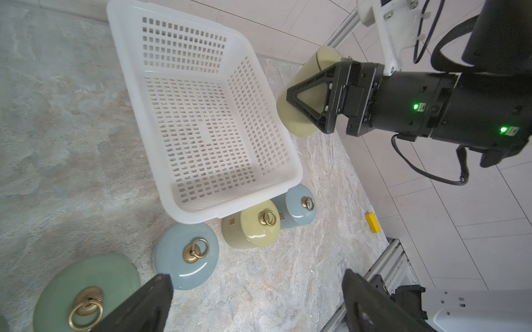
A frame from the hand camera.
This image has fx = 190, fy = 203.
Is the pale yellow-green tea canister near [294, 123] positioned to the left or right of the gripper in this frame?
right

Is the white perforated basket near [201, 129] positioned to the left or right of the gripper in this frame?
left

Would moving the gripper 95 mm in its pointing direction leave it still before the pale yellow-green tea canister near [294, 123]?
yes

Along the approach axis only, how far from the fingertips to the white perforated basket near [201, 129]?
13.0 in

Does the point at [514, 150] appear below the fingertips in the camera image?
no

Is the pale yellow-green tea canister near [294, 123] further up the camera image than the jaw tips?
yes

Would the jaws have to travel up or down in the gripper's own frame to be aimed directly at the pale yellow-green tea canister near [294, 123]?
up

